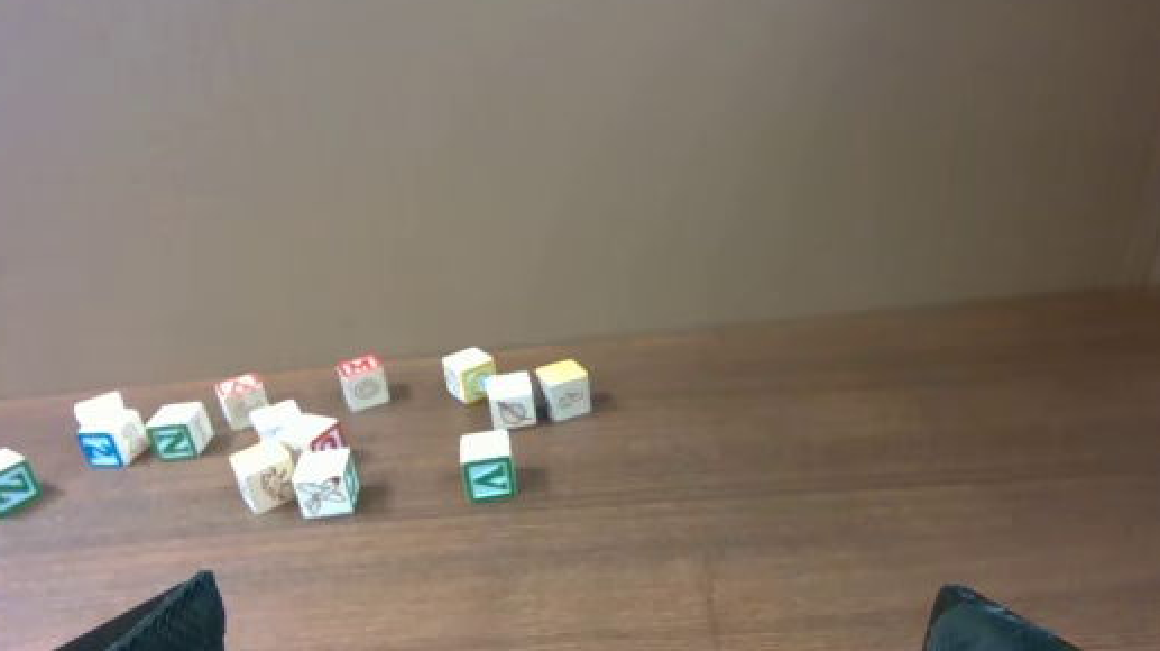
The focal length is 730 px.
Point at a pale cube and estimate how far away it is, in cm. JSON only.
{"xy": [324, 477], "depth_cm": 43.3}
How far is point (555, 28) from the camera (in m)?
0.538
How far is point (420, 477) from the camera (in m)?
0.472
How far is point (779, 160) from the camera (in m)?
0.587
